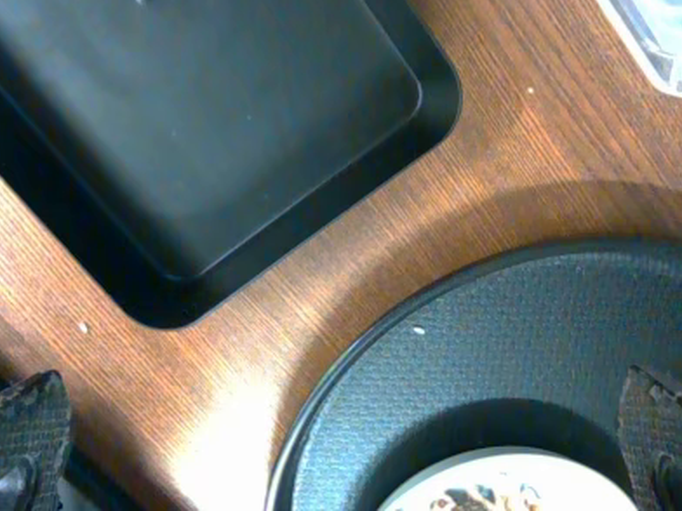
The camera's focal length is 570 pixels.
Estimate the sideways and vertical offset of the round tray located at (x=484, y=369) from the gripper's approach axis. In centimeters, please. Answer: 7.8cm to the right, 16.1cm down.
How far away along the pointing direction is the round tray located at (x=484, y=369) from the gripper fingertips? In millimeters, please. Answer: 181mm.
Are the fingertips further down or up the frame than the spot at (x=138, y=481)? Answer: Up.
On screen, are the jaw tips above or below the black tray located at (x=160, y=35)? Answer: Below.
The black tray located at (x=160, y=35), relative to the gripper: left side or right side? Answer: Left.
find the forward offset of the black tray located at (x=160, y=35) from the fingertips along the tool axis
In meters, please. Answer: 0.214m.
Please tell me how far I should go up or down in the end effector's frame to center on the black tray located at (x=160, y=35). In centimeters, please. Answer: 2.3cm up.
